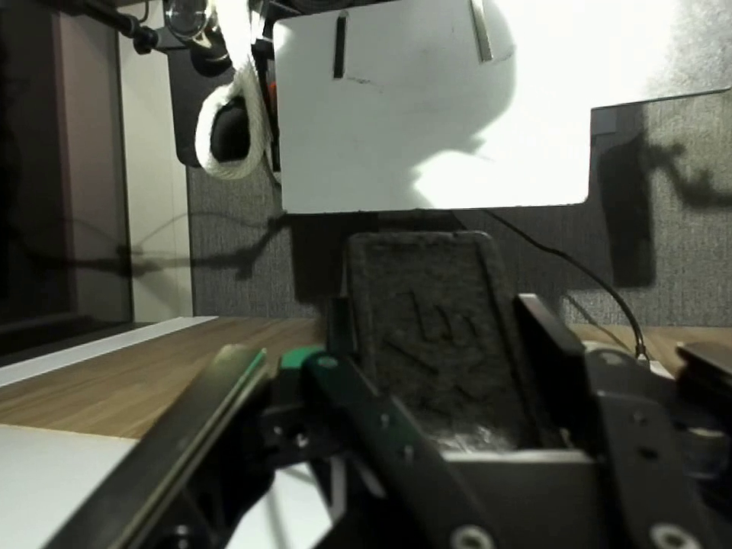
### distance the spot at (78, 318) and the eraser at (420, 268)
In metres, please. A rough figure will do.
My estimate is 1.65 metres.

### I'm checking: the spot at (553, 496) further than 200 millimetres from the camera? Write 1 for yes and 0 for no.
0

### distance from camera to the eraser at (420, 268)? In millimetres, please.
It's about 167 millimetres away.

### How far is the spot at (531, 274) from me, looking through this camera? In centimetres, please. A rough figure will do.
It's roughly 137 centimetres from the lens.

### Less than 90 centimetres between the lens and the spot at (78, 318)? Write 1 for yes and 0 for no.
0

